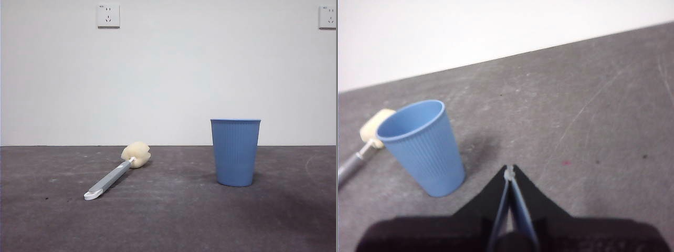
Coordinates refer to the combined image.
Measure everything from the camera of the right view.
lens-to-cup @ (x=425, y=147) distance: 26.1 cm
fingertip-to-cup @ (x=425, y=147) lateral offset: 9.3 cm left
